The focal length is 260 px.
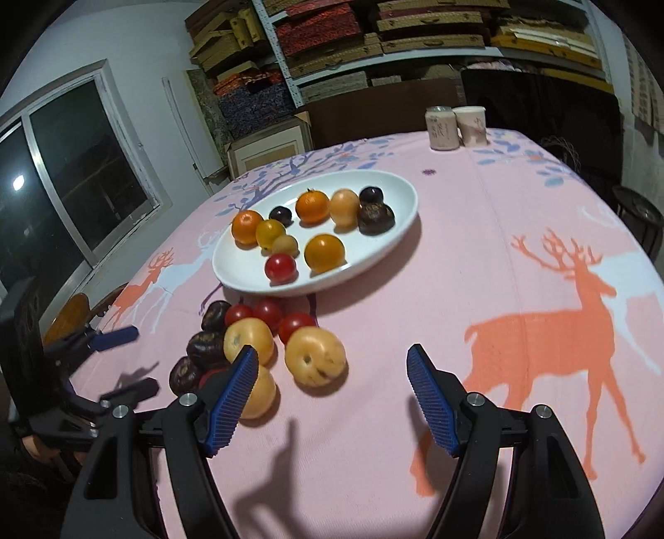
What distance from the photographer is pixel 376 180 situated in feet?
1.108

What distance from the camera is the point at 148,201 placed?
1191 millimetres

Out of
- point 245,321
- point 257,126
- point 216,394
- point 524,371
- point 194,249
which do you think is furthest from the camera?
point 257,126

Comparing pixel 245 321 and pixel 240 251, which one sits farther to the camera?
pixel 240 251

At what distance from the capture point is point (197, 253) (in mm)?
402

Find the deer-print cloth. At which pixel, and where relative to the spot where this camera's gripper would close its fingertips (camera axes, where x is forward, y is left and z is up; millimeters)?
(539,332), offset (10, -148, 1)

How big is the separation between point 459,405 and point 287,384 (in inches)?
5.45

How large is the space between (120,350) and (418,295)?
39.6 centimetres

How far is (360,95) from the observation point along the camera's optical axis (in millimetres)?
1082

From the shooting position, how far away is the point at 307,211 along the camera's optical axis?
1.023 ft

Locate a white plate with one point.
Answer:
(249, 282)

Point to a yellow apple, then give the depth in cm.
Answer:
(315, 357), 15.7 cm

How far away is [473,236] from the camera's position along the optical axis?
233mm

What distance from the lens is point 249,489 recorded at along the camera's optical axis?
12.1cm

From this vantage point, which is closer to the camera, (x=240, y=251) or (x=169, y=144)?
(x=240, y=251)

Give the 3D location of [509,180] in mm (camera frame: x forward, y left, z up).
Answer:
(289, -259, 150)

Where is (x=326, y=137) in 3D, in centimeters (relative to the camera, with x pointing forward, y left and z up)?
(128.4, 4.1, 82.9)

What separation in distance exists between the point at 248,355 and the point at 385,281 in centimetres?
15.4

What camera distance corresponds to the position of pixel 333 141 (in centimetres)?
129.2

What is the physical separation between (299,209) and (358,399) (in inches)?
9.58
